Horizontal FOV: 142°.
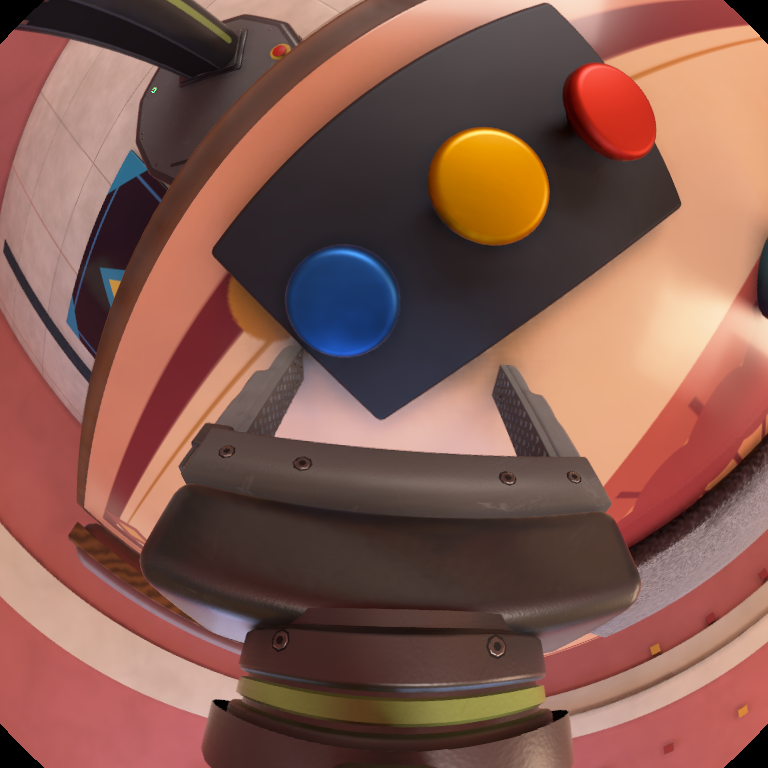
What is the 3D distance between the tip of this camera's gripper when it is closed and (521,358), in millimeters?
71

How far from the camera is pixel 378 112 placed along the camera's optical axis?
3.61 inches

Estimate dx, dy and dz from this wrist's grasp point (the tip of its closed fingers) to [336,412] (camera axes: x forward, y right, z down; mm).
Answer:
(29, -39, 25)

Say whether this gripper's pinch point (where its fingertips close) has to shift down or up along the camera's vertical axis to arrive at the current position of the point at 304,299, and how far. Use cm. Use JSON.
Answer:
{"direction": "up", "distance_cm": 2.4}

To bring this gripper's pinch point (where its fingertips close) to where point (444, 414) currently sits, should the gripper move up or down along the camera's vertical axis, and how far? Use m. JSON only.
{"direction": "down", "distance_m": 0.026}

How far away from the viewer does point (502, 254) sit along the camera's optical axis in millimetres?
120

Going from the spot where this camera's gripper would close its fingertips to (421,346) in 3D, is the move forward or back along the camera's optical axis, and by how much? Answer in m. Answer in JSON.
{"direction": "back", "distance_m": 0.018}

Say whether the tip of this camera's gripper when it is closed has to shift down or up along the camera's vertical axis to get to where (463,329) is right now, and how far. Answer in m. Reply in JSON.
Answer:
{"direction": "up", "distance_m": 0.019}

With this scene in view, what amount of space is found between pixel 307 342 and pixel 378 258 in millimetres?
42

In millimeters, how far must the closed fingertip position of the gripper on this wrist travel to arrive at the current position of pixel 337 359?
35

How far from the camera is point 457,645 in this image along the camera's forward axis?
0.03 metres

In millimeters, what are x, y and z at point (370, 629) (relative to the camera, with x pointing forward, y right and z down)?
(34, -2, 35)

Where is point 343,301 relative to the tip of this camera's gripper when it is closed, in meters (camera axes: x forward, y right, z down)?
(-0.056, -0.023, -0.023)

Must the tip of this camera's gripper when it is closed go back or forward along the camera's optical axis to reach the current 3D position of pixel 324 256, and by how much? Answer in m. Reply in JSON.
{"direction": "back", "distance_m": 0.064}

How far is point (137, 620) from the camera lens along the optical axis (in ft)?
3.35

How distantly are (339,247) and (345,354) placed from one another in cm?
4.1

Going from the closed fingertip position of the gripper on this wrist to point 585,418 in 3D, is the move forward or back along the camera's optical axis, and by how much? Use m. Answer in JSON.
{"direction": "forward", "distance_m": 0.021}

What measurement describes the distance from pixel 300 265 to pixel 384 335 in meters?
0.04

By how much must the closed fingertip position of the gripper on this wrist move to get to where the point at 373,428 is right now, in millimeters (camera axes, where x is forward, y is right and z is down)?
(34, -16, 35)

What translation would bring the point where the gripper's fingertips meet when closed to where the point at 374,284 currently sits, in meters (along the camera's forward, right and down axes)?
(-0.060, -0.012, -0.028)
